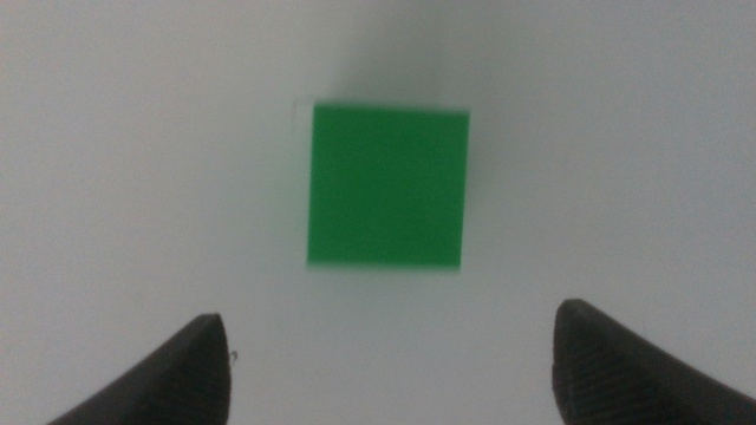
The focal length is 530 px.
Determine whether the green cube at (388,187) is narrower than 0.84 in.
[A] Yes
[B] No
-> B
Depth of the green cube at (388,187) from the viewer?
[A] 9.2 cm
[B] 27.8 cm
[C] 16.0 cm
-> C
